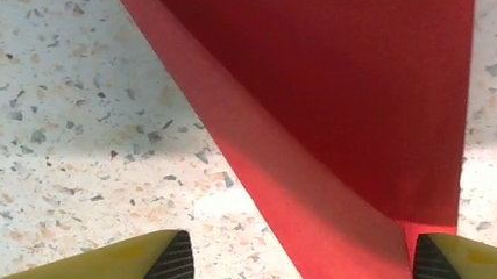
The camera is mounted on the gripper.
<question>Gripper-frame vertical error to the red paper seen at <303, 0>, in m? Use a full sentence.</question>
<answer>The up/down offset of the red paper seen at <303, 0> from the tool axis, in the gripper's frame, is 0.045 meters up.</answer>
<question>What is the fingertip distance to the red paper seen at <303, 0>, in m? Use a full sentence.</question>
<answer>From the end effector fingertips to the red paper seen at <303, 0> it is 0.053 meters.</answer>
